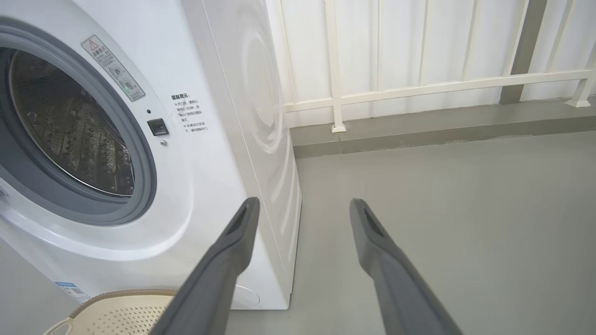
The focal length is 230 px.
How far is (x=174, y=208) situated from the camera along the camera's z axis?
1.209 ft

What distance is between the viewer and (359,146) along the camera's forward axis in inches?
39.35

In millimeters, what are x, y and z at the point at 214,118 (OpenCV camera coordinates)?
(-98, -56, 269)

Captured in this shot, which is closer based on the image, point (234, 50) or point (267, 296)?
point (234, 50)

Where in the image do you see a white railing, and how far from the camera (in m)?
(418,88), 0.964 m

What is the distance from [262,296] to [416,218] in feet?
1.531

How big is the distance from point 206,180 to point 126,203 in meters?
0.178

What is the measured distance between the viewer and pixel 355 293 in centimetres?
50.5

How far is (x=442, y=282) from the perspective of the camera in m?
0.487

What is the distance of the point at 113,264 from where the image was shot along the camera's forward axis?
0.444 meters

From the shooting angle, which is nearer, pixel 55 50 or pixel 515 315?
pixel 55 50

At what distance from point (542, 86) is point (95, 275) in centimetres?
172.9

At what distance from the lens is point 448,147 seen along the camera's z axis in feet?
3.036

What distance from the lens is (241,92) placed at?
32.8 centimetres

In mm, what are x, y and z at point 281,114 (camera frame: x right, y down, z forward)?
(-41, -132, 582)

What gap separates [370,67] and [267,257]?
87.6 centimetres

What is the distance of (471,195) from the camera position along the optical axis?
2.251ft

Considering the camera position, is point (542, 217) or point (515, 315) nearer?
point (515, 315)
